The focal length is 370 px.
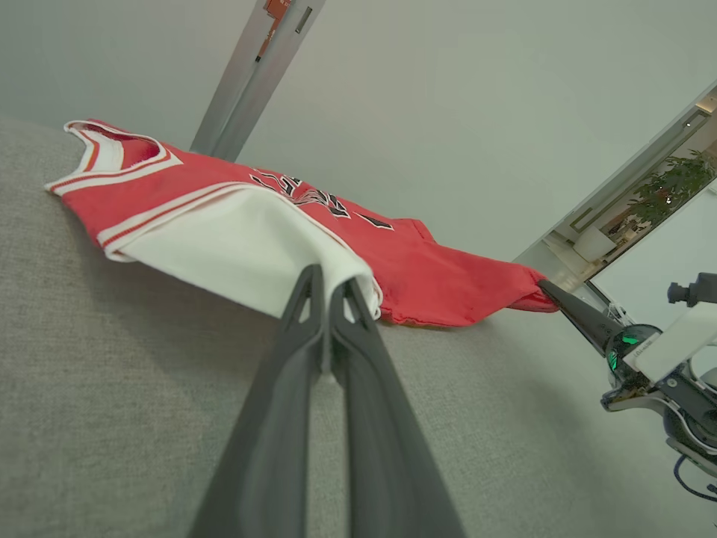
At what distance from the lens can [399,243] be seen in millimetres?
357

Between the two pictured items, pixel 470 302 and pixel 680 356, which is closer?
pixel 680 356

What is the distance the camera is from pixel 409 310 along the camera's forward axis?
299 mm

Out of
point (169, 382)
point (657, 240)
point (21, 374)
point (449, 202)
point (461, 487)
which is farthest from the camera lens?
point (657, 240)

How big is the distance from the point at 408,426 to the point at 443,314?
271 millimetres

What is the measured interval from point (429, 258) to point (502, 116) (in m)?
0.53

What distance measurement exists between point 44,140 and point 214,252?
0.16 m

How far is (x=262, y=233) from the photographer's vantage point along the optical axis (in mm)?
139

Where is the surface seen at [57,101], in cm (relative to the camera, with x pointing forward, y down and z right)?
(40.5, -21.2, -38.0)

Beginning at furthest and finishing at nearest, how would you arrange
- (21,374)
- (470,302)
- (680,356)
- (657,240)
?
(657,240) → (470,302) → (680,356) → (21,374)

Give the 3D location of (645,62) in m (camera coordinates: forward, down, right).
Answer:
(0.784, -0.428, 0.594)

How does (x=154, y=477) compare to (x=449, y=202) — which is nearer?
(x=154, y=477)

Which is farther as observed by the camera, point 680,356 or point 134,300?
point 680,356

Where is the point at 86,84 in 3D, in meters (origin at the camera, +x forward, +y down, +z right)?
(0.408, -0.234, -0.341)

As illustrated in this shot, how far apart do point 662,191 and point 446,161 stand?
3973 millimetres

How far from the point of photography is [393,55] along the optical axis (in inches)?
21.98

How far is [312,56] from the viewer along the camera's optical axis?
0.51m

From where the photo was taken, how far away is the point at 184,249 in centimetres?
13.1

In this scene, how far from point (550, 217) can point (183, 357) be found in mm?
1126

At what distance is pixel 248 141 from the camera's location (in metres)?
0.56

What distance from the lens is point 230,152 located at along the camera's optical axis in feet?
1.84

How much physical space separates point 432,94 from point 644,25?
0.46m

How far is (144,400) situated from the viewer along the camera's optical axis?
12.8cm
